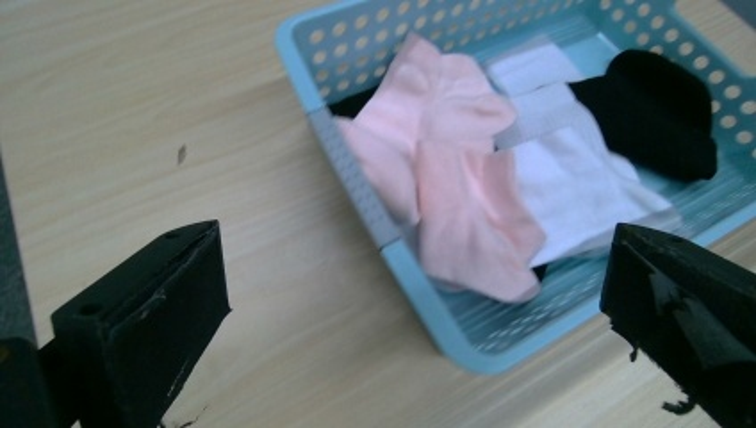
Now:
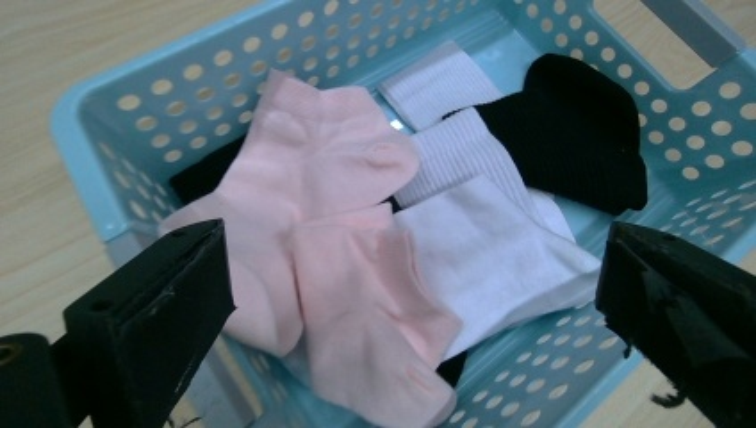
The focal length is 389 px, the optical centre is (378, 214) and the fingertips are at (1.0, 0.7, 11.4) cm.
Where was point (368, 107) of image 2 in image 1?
[476, 73]
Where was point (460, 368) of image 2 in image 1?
[542, 273]
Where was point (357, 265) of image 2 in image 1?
[466, 176]
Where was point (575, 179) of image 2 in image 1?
[649, 145]
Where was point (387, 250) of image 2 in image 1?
[491, 169]
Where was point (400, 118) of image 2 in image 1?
[497, 89]
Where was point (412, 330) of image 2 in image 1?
[505, 236]
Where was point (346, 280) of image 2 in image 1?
[459, 182]
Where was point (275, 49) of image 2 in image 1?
[416, 15]
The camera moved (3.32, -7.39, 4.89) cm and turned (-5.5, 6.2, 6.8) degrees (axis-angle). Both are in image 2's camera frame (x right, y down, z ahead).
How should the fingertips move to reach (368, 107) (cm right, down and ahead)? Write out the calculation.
In image 1: (476, 73)
Lens distortion: small
With the camera's turn undone = (476, 73) rotated by (5.5, -6.2, -6.8) degrees = (416, 24)
Parallax in y = 24 − 107 = -83 px
Pixels from centre = 24 − 214 = -190 px
Depth = (focal length × move down − pixels from centre × move ahead) ÷ parallax = (389 × (-7.39) − (-190) × 4.89) ÷ (-83) = (-2874.71 − (-929.1)) ÷ (-83) = -1945.61 ÷ (-83) = 23.4 cm
Right of the camera = (x − centre x) × depth ÷ focal length = (368 − 378) × 23.4 ÷ 389 = -0.6 cm
Down from the camera = (y − centre y) × depth ÷ focal length = (107 − 214) × 23.4 ÷ 389 = -6.4 cm
Offset = (right, down, depth) − fingertips = (-0.6, -6.4, 23.4) − (1.0, 0.7, 11.4) = (-1.6, -7.1, 12.0) cm
If I closed now, would that point be between the fingertips? no
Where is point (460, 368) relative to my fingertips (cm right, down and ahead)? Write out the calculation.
In image 1: (542, 273)
Lens distortion: small
With the camera's turn undone = (542, 273) rotated by (5.5, -6.2, -6.8) degrees = (497, 217)
Parallax in y = 217 − 368 = -151 px
Pixels from centre = 217 − 214 = 3 px
Depth = (focal length × move down − pixels from centre × move ahead) ÷ parallax = (389 × (-7.39) − 3 × 4.89) ÷ (-151) = (-2874.71 − 14.67) ÷ (-151) = -2889.38 ÷ (-151) = 19.1 cm
Right of the camera = (x − centre x) × depth ÷ focal length = (460 − 378) × 19.1 ÷ 389 = 4.0 cm
Down from the camera = (y − centre y) × depth ÷ focal length = (368 − 214) × 19.1 ÷ 389 = 7.6 cm
Offset = (right, down, depth) − fingertips = (4.0, 7.6, 19.1) − (1.0, 0.7, 11.4) = (3.0, 6.9, 7.7) cm
If I closed now, would that point be between the fingertips? no
